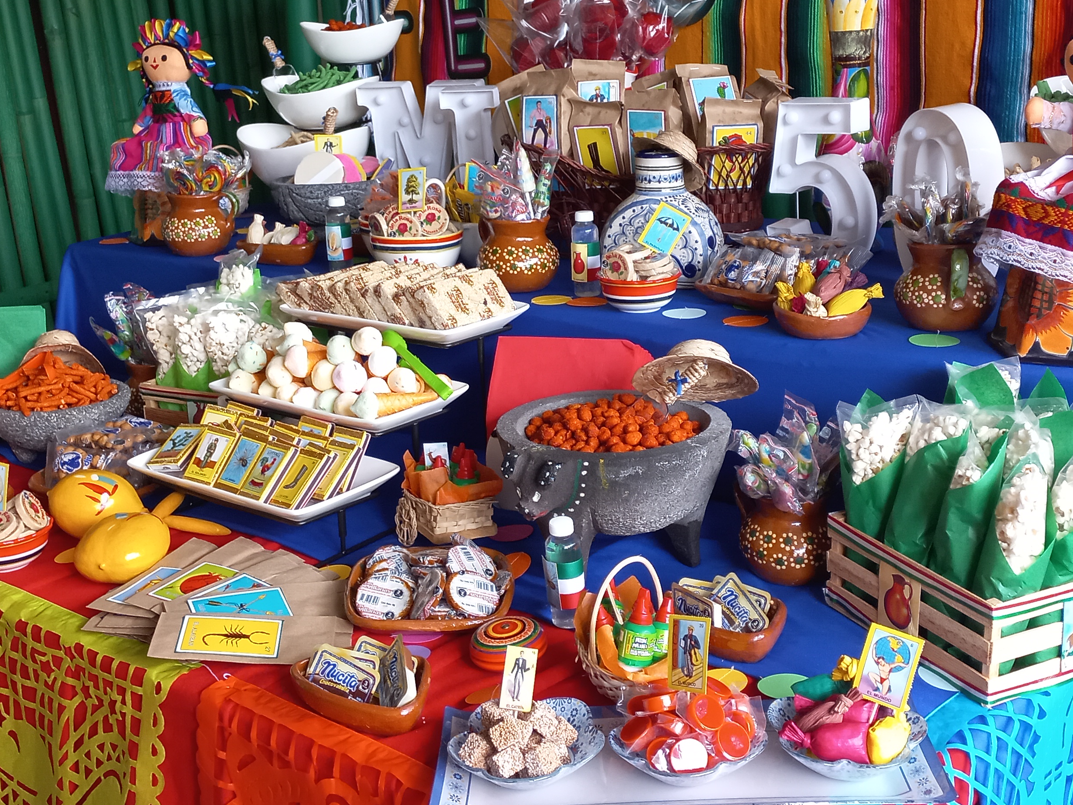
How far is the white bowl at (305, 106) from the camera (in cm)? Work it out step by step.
Opposite edges: (268, 101), (363, 108)
True span: about 18.5 cm
Apparent span = sqrt((363 - 268)^2 + (108 - 101)^2) = 95 px
Focal length: about 1460 px
Depth = focal length * true span / apparent span = 1460 * 18.5 / 95 = 284.3 cm
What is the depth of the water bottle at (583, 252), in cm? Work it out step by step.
Opposite edges: (584, 209), (586, 296)
True span: about 12.1 cm
Apparent span = sqrt((586 - 584)^2 + (296 - 209)^2) = 87 px
Depth = focal length * true span / apparent span = 1460 * 12.1 / 87 = 203.1 cm
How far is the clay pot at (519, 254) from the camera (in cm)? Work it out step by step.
Opposite edges: (479, 255), (559, 255)
True span: about 11.0 cm
Apparent span = 559 - 479 = 80 px
Depth = focal length * true span / apparent span = 1460 * 11.0 / 80 = 200.8 cm
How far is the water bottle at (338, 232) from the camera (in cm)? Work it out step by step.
Opposite edges: (333, 195), (341, 267)
True span: about 11.5 cm
Apparent span = sqrt((341 - 333)^2 + (267 - 195)^2) = 72 px
Depth = focal length * true span / apparent span = 1460 * 11.5 / 72 = 233.2 cm
